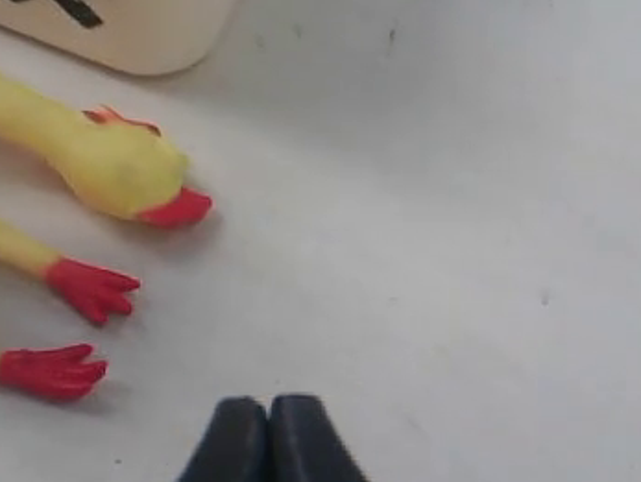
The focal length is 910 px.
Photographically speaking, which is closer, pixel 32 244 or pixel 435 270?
pixel 32 244

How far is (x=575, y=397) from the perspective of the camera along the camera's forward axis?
448 millimetres

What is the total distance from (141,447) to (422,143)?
0.766 feet

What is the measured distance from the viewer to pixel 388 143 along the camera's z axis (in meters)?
0.508

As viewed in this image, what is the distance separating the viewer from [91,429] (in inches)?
15.17

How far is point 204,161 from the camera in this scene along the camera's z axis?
18.62 inches

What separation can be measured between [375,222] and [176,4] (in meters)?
0.150

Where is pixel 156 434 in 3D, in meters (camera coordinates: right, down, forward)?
(-0.071, 0.083, 0.390)

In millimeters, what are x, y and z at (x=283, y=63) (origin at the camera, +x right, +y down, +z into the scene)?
(-21, -102, 522)

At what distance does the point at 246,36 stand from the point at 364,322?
0.191 metres

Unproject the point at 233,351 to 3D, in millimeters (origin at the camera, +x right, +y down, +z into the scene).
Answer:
(-40, 51, 420)

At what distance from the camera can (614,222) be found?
0.513 metres

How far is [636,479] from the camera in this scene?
433mm

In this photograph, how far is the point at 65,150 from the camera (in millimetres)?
414

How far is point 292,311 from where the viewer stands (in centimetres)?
43.8

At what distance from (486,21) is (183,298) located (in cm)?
28.2

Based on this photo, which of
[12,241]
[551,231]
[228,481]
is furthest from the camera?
[551,231]

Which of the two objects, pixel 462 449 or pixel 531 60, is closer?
pixel 462 449

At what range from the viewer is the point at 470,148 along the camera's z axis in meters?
0.520

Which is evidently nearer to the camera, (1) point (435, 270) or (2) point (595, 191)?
(1) point (435, 270)

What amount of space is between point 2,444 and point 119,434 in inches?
1.87

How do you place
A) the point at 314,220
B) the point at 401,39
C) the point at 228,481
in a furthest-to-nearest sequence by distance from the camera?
the point at 401,39, the point at 314,220, the point at 228,481

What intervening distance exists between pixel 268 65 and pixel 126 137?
127 mm
